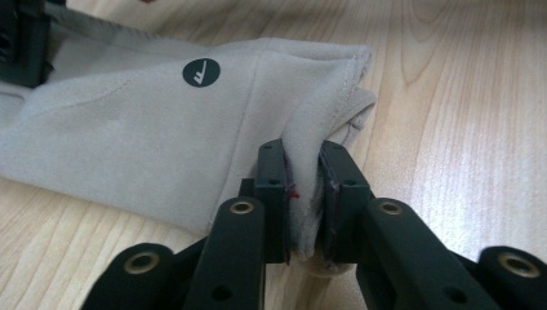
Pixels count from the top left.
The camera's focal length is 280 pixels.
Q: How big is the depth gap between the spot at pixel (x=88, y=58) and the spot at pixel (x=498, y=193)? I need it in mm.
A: 44
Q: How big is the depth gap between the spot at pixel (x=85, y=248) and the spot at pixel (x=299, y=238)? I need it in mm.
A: 32
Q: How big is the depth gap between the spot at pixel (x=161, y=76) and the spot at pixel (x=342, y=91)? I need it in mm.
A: 21
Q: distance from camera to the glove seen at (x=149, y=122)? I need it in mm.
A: 126
